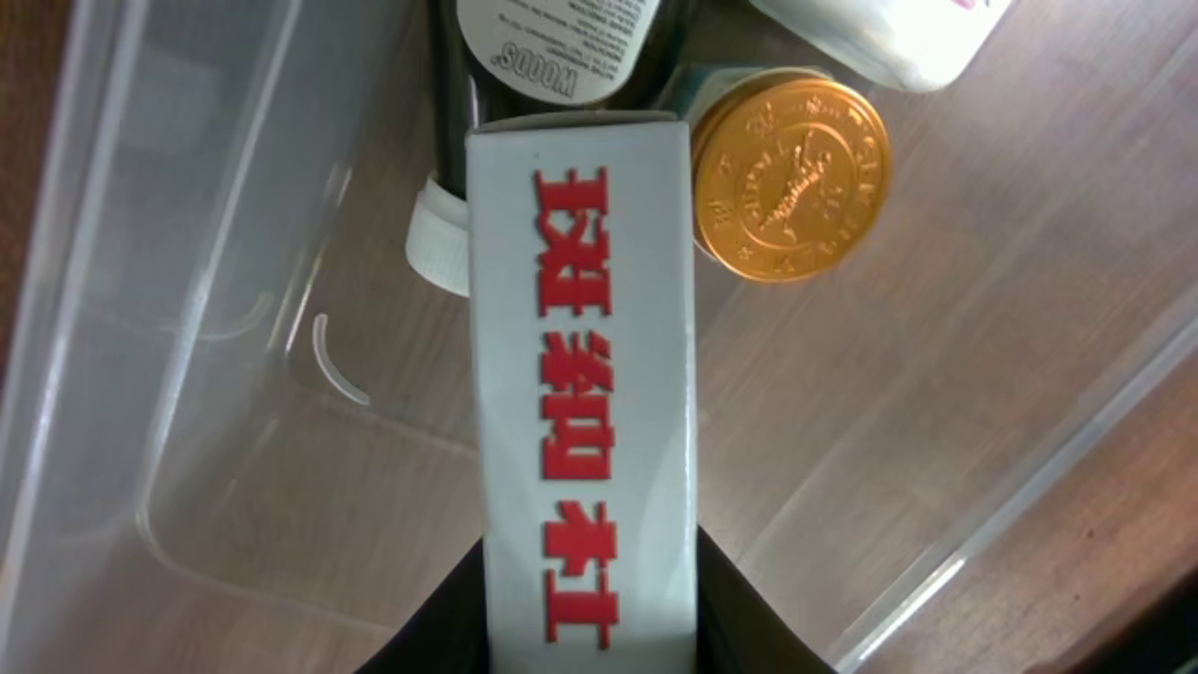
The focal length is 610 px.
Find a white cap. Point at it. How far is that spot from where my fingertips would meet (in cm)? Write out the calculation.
Where the fingertips would meet: pixel (595, 553), depth ~ 9.5 cm
White cap: pixel (438, 231), depth ~ 13.3 cm
Forward = object depth - fingertip depth = 13.3 - 9.5 = 3.8 cm
Right of the fingertips ~ -3.5 cm
Down from the fingertips ~ -5.7 cm
Straight-line distance = sqrt(forward**2 + right**2 + down**2) = sqrt(3.8**2 + (-3.5)**2 + (-5.7)**2) = 7.7 cm
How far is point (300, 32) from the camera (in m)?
0.142
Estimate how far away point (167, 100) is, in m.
0.145
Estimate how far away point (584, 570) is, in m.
0.070
